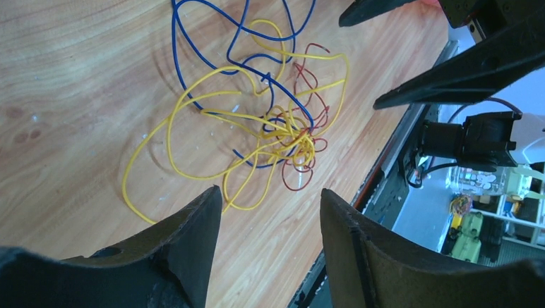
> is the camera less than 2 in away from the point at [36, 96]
Nope.
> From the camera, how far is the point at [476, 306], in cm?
4.1
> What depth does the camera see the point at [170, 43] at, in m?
0.176
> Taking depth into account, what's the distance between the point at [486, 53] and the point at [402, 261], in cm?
16.7
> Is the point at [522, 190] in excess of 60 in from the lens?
Nope.
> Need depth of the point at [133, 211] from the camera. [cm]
17.2
